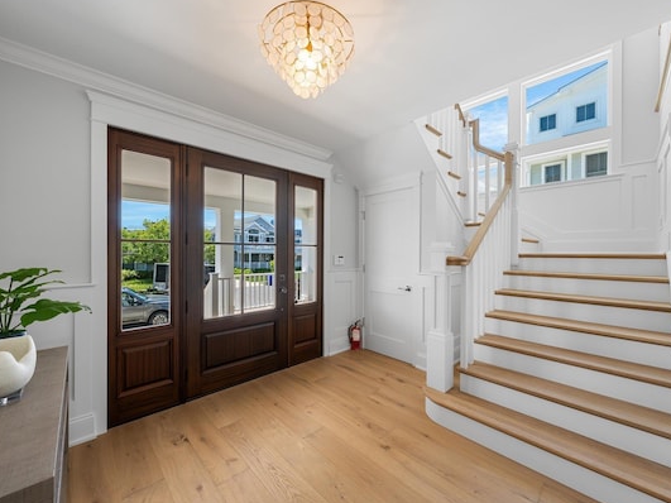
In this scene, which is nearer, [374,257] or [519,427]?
[519,427]

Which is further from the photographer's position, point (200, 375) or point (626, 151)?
point (626, 151)

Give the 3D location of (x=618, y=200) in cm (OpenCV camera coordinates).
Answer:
(312, -56, 323)

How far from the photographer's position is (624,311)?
2004mm

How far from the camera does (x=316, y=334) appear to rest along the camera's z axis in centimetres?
351

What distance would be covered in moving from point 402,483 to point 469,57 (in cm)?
258

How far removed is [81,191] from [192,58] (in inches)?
45.6

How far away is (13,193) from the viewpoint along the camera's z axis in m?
1.78

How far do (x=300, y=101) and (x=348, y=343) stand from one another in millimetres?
2832

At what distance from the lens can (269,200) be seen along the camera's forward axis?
307cm

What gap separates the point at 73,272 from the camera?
1957 mm

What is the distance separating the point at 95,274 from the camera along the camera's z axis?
79.4 inches

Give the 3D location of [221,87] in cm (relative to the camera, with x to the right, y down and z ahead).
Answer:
(-84, -121, 217)

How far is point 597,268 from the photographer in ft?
8.30

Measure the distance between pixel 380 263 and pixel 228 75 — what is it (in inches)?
99.1

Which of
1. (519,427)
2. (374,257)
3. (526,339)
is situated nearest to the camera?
(519,427)

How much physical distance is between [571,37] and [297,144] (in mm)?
2331

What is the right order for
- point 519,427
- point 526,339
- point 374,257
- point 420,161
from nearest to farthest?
point 519,427 → point 526,339 → point 420,161 → point 374,257

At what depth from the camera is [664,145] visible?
7.81ft

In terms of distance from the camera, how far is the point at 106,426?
2.06 metres

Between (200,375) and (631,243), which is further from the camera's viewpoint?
(631,243)

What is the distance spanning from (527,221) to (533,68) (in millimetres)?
2404

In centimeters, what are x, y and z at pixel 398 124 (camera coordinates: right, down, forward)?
(62, -124, 285)
